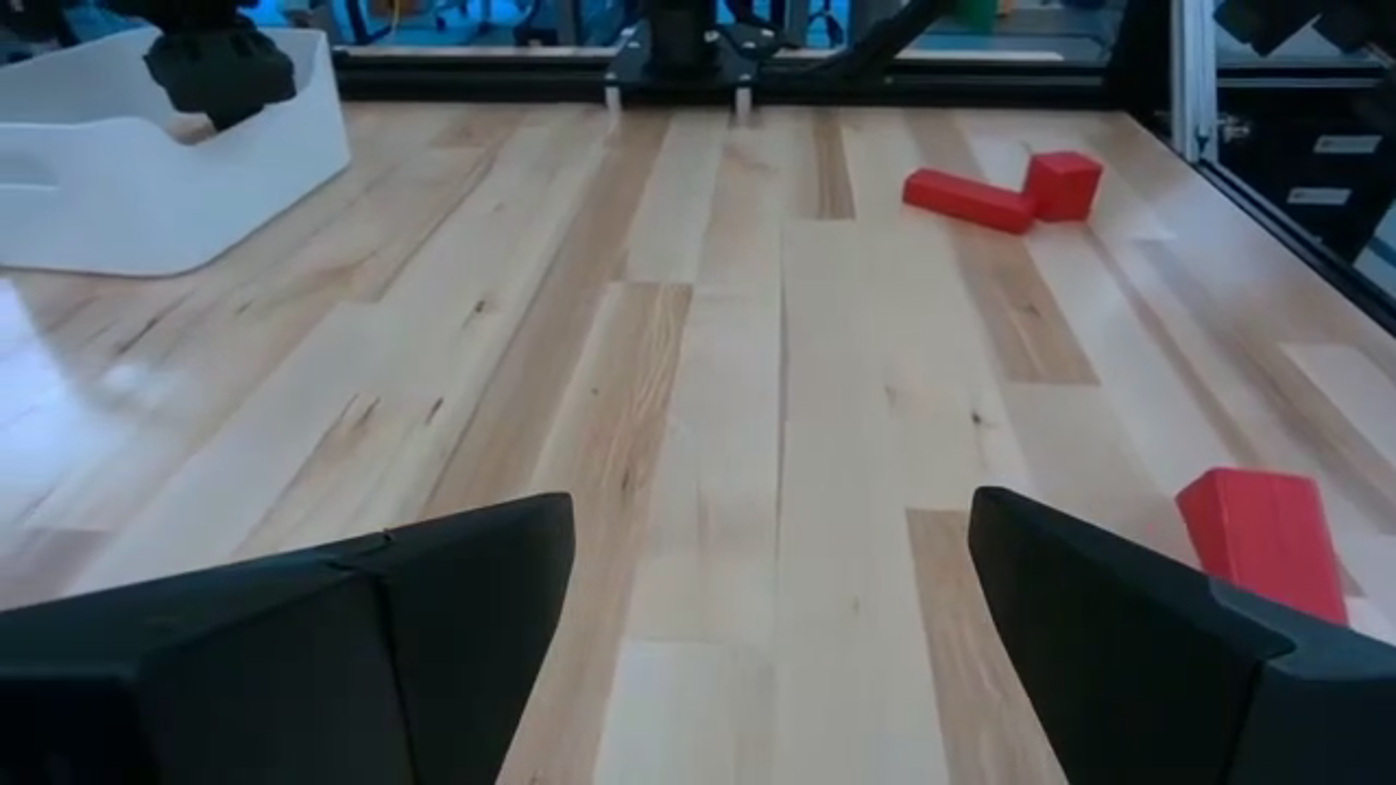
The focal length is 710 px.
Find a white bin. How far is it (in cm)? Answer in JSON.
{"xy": [127, 203], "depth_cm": 34.4}
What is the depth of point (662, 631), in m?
0.20
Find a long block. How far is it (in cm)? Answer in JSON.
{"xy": [1063, 173], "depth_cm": 39.5}
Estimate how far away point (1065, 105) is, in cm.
57.0
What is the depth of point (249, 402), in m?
0.29
